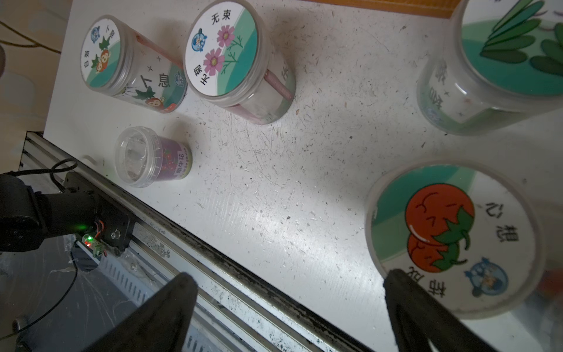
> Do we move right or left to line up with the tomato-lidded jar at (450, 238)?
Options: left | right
right
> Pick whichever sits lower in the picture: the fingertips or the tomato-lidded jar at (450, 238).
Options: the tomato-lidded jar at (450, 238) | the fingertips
the fingertips
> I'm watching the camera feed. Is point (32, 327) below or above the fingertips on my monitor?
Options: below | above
below
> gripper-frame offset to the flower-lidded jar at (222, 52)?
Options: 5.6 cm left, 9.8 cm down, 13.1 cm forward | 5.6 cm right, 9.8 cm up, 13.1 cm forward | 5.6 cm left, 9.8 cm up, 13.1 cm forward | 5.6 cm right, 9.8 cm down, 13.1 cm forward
5.6 cm left, 9.8 cm up, 13.1 cm forward
